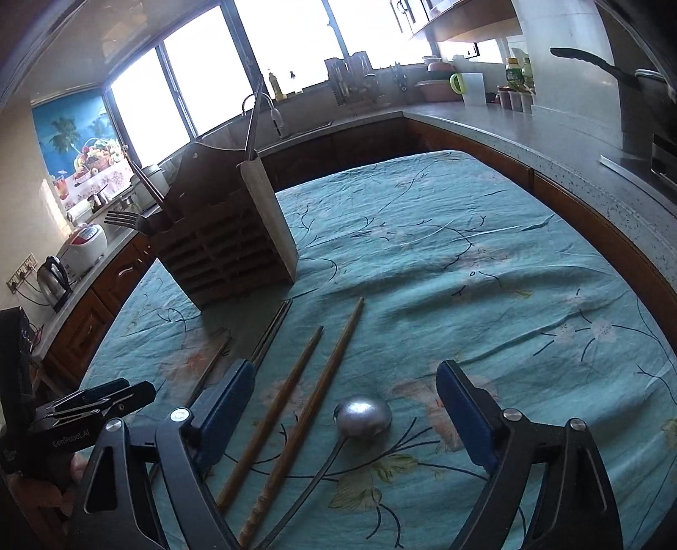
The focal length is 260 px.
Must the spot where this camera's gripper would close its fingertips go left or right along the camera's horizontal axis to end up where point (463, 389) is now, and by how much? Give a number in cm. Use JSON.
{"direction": "right", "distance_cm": 4.4}

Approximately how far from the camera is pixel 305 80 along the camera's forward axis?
1.323 m

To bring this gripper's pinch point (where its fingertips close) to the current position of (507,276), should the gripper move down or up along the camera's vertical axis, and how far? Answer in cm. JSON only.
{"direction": "up", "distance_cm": 4.8}

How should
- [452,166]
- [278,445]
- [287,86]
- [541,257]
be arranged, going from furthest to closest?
[287,86], [452,166], [541,257], [278,445]

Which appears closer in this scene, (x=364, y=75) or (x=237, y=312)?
(x=237, y=312)

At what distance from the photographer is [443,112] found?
0.693 m

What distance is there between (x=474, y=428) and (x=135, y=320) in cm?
48.4

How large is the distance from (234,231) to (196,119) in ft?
6.846

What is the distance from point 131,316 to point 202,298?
0.235 m

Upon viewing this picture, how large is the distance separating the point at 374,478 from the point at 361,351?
3.68 inches

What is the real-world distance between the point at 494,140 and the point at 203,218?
483 mm

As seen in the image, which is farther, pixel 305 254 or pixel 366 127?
pixel 366 127

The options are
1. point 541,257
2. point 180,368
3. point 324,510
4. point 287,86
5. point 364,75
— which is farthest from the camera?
point 287,86

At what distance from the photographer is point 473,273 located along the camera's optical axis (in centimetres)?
20.8

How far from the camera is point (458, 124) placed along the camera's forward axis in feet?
1.603

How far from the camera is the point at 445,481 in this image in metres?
0.104

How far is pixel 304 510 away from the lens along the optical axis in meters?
0.111

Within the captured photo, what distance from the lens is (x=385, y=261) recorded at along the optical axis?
258mm

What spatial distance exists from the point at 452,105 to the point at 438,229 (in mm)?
1047

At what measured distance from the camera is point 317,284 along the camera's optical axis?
0.866ft

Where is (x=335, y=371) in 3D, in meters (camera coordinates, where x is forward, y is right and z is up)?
(0.183, -0.006, -0.059)

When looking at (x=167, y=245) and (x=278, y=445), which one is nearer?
(x=278, y=445)

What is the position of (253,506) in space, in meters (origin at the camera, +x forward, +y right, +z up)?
(0.115, -0.057, -0.137)

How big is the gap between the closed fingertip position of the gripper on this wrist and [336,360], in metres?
0.060

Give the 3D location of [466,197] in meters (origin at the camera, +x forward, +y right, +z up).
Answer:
(0.312, 0.167, 0.126)

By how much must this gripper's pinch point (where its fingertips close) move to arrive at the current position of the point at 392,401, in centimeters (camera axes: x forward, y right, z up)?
(2.4, 3.0, -3.4)

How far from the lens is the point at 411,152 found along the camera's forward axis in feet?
3.492
